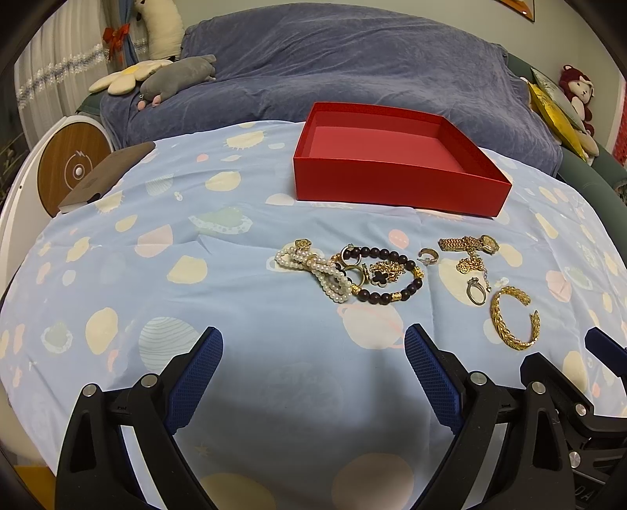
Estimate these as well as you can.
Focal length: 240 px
Prompt: Need depth of the surface at 383,328 from the camera. Give it in m.
Response: 0.155

Prompt: Need depth of the surface at 427,292 from the camera. Give it in m.
Response: 0.174

Prompt: Need depth of the surface at 318,468 from the camera. Give it in m.
Response: 0.098

